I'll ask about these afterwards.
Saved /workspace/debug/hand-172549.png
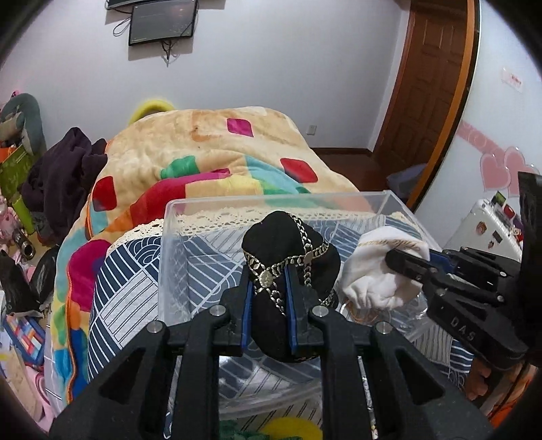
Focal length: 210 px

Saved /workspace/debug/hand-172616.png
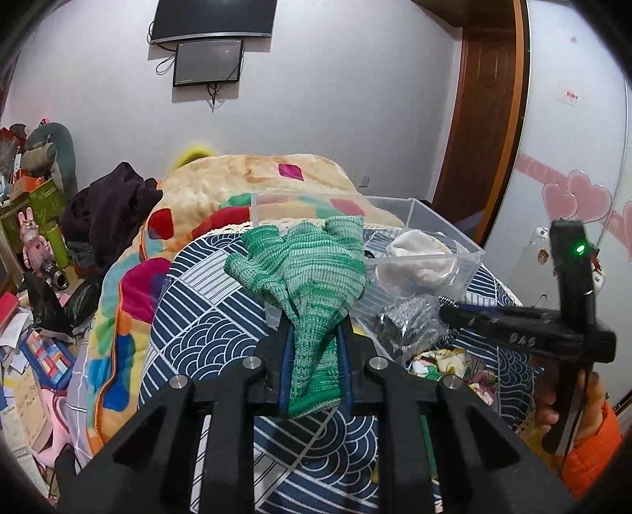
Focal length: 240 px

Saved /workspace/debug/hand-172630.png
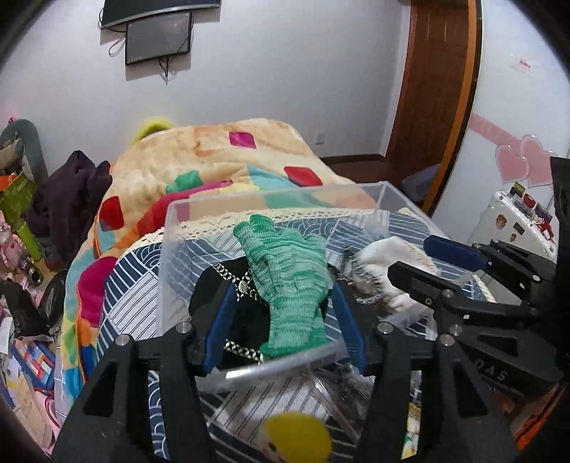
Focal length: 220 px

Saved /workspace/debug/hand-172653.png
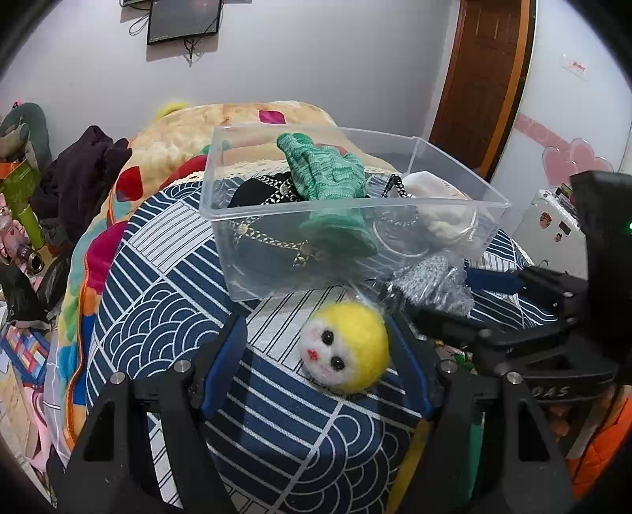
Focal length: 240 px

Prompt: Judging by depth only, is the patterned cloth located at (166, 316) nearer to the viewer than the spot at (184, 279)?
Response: yes

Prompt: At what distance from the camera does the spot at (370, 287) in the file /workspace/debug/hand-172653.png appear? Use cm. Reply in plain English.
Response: The estimated depth of the spot at (370, 287) in the file /workspace/debug/hand-172653.png from the camera is 17.8 cm.

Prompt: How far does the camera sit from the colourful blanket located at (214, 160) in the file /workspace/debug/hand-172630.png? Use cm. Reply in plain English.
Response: Relative to the camera, the colourful blanket located at (214, 160) in the file /workspace/debug/hand-172630.png sits at a depth of 53.6 cm.

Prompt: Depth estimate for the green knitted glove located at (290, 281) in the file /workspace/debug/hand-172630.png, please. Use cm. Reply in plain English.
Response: Measured from the camera, the green knitted glove located at (290, 281) in the file /workspace/debug/hand-172630.png is 14.5 cm away.

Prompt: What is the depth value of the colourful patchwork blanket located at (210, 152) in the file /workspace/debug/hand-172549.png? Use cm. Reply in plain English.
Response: Measured from the camera, the colourful patchwork blanket located at (210, 152) in the file /workspace/debug/hand-172549.png is 46.2 cm away.

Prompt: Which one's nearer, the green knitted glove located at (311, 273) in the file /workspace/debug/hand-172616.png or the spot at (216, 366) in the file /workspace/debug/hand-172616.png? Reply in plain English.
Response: The nearer to the camera, of the green knitted glove located at (311, 273) in the file /workspace/debug/hand-172616.png and the spot at (216, 366) in the file /workspace/debug/hand-172616.png, is the green knitted glove located at (311, 273) in the file /workspace/debug/hand-172616.png.

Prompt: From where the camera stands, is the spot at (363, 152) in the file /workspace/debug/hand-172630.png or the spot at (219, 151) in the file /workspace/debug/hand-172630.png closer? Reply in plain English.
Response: When the spot at (363, 152) in the file /workspace/debug/hand-172630.png and the spot at (219, 151) in the file /workspace/debug/hand-172630.png are compared by distance to the camera, the closer is the spot at (219, 151) in the file /workspace/debug/hand-172630.png.

